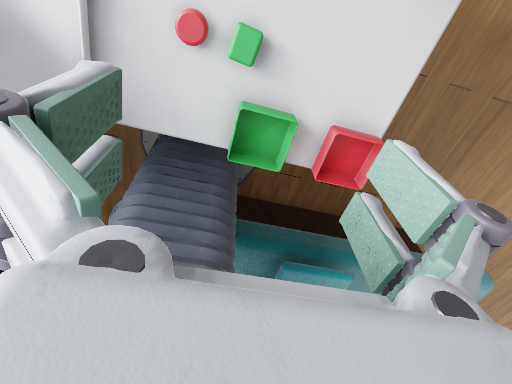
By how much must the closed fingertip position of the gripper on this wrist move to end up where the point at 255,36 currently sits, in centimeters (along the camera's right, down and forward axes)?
(0.1, -24.8, 34.3)

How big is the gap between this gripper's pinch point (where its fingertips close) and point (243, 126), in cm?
48.0

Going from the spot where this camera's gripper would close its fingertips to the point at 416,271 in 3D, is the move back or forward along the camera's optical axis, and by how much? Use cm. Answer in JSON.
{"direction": "back", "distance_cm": 5.5}

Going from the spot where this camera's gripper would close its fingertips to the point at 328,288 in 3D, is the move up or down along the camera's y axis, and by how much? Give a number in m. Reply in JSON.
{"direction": "down", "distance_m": 0.033}

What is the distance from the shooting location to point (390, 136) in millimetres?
1647

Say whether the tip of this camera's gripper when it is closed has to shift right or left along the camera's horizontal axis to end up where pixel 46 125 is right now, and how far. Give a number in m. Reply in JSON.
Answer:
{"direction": "left", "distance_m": 0.050}

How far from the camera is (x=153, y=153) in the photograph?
0.869 meters

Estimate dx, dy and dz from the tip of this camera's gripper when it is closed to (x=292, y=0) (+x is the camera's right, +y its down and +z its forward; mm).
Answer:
(64, -306, 339)

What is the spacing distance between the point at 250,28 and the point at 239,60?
2.08 inches

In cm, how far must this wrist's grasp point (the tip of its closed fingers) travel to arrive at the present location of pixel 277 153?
51.1

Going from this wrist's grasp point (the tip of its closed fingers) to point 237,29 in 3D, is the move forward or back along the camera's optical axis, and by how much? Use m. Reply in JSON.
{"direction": "forward", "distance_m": 0.338}

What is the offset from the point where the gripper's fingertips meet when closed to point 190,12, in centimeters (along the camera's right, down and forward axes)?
(-10.6, -28.0, 33.0)

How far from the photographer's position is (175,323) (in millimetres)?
32

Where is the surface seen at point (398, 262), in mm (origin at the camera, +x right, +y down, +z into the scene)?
(54, 27, 105)

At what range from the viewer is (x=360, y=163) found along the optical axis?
653mm

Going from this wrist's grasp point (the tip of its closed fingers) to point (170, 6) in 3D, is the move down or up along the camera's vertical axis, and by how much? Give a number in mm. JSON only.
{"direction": "up", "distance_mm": 296}

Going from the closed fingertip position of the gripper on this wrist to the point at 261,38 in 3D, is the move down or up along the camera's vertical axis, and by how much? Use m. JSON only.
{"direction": "up", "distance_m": 0.247}

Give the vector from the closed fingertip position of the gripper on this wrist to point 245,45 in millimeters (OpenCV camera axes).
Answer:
(-16, -237, 351)

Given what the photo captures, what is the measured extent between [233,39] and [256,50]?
1.69 inches
